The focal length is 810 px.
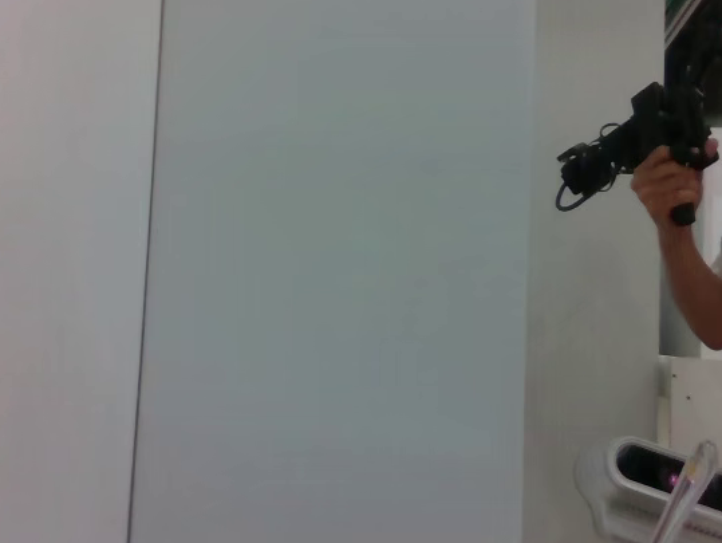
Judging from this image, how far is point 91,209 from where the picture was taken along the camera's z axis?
0.729 m

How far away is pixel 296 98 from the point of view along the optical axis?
2.717 ft

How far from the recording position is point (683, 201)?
0.998m

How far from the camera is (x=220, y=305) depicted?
81.7cm

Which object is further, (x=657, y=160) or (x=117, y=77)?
(x=657, y=160)

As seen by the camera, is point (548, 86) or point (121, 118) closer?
point (121, 118)

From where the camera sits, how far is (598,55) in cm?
181.8

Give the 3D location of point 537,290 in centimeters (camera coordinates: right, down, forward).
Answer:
(38.5, 4.1, 179.0)

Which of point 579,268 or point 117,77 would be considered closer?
point 117,77

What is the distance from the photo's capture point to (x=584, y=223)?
180.0cm

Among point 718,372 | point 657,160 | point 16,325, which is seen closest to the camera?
point 16,325

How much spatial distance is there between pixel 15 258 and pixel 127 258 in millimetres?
173

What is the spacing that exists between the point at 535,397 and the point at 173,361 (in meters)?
1.123

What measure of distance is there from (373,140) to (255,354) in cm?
24.6

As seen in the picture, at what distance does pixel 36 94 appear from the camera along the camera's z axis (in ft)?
2.126

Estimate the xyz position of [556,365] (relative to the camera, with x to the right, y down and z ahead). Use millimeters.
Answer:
(420, 202, 1775)

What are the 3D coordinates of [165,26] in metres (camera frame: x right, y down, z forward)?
(-0.202, -0.254, 0.838)

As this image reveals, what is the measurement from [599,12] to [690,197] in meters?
0.969

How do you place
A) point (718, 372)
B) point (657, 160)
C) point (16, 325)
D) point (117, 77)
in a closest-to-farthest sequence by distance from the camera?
point (16, 325), point (117, 77), point (657, 160), point (718, 372)

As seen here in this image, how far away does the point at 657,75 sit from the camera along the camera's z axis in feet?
5.941

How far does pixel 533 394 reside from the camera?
1771 millimetres

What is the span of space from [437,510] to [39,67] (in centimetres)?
53.4

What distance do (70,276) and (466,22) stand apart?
0.457 meters
